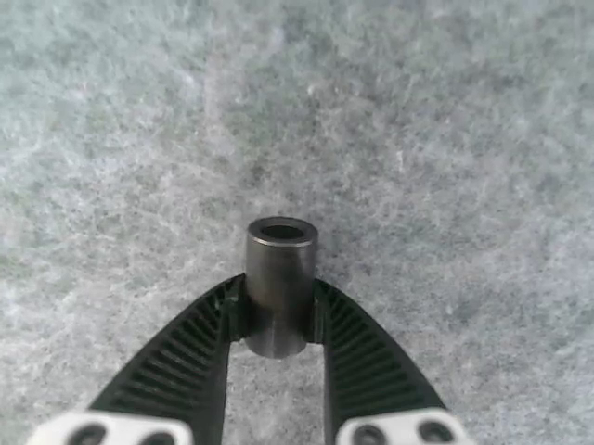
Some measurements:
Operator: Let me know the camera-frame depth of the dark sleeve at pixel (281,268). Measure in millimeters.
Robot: around 106mm
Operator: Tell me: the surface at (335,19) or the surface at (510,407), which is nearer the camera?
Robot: the surface at (335,19)
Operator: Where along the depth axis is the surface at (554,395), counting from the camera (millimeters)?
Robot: around 143mm
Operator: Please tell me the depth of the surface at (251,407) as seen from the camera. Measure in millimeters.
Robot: around 143mm
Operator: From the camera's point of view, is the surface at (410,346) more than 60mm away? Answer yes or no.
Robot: yes
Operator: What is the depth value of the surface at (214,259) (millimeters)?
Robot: around 127mm
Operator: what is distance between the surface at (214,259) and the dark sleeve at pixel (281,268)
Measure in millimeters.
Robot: around 30mm
